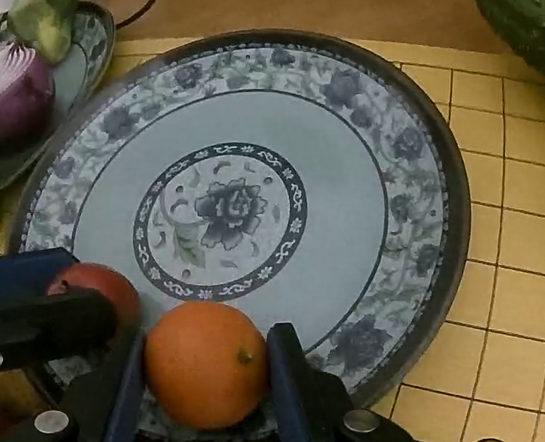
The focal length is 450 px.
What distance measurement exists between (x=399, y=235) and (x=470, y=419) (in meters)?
0.063

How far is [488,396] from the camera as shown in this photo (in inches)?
4.64

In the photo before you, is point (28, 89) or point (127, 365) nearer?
point (127, 365)

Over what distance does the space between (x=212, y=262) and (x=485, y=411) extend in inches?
4.09

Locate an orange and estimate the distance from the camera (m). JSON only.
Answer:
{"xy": [207, 365], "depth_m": 0.103}

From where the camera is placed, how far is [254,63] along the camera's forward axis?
0.193 metres

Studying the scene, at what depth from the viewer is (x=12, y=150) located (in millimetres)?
194

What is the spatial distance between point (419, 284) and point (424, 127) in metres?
0.057

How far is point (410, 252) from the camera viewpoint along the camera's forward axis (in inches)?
5.38

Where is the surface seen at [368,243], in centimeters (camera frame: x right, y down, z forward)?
(3.2, 0.7, 14.6)

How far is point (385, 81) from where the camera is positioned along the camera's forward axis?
0.164 meters

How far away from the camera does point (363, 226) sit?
14.9 cm

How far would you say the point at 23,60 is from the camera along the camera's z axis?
18.2 cm

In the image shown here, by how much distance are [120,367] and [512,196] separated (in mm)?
139

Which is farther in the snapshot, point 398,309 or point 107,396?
point 398,309

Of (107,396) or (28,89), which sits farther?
(28,89)

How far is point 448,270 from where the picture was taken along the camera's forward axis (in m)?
0.122

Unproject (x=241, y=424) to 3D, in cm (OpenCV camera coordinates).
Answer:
(-0.7, 5.8, 11.8)
